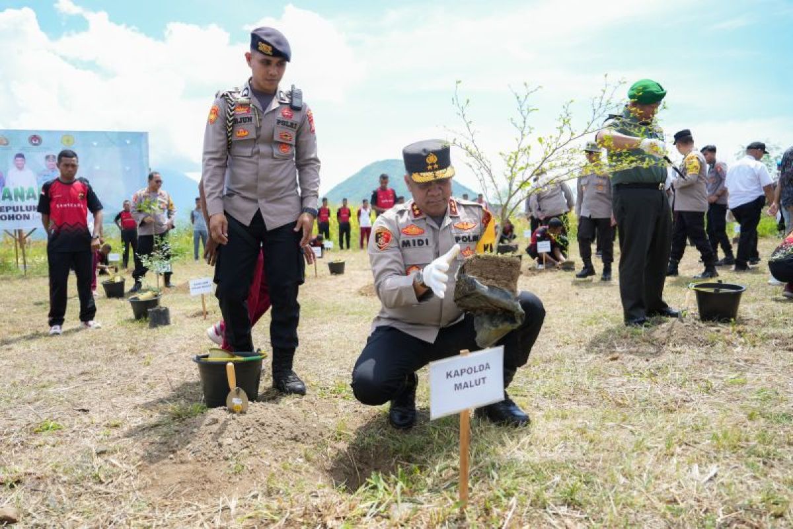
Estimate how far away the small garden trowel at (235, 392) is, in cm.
271.5
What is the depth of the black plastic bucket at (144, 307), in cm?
633.6
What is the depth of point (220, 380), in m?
2.92
